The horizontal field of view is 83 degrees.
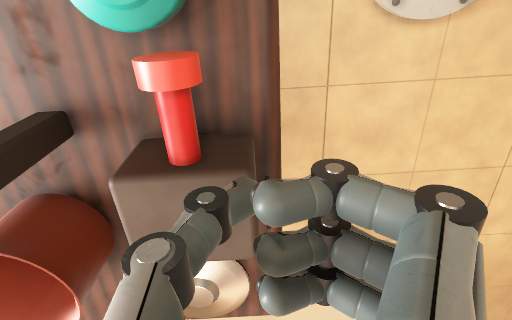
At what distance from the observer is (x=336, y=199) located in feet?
0.264

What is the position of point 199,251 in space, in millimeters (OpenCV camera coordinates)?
(-17, 28, 89)

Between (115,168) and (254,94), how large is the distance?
0.570 feet

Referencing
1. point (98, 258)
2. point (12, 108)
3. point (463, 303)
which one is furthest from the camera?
point (98, 258)

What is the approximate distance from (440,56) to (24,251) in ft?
4.124

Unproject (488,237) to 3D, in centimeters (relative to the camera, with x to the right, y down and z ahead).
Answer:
(117.9, 39.3, 146.7)

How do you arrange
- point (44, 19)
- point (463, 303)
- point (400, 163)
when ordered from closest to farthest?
point (463, 303) → point (44, 19) → point (400, 163)

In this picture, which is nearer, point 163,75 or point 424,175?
point 163,75

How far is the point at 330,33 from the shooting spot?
998 mm

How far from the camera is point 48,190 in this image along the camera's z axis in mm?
331

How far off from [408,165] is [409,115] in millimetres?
234

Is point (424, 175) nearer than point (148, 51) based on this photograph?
No

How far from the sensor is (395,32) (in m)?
1.001

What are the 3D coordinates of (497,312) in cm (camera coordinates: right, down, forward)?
(147.2, 93.0, 176.3)

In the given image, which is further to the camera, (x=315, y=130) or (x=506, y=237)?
(x=506, y=237)

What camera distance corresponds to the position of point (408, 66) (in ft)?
3.465

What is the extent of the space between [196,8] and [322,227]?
22.8 centimetres

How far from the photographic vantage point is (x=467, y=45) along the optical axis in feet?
3.366

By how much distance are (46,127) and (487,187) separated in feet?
5.389

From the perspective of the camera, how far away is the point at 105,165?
31.7 cm

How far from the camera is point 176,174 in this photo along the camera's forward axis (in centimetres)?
23.0

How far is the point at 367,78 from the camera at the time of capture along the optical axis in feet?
3.522

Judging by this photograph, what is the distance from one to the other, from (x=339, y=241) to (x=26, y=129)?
0.269 metres
